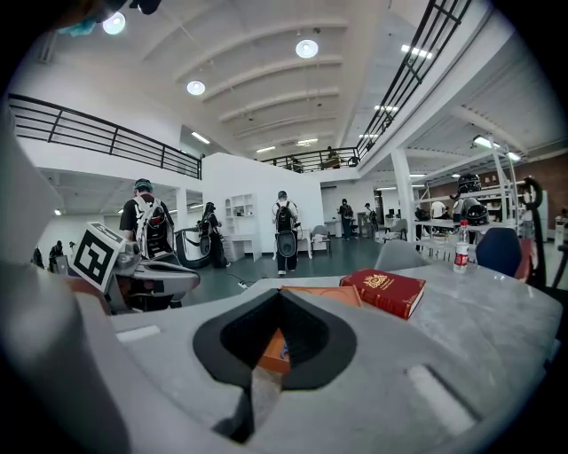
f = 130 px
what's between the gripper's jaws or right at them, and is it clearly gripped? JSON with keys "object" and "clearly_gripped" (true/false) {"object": "orange-brown item seen through the jaw opening", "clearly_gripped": false}
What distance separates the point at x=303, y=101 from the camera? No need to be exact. around 4.1 m
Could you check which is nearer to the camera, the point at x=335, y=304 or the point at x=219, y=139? the point at x=335, y=304
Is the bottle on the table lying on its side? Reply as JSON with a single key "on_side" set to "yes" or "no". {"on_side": "no"}
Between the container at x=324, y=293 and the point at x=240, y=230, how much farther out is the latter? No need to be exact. around 3.5 m
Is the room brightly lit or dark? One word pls Bright
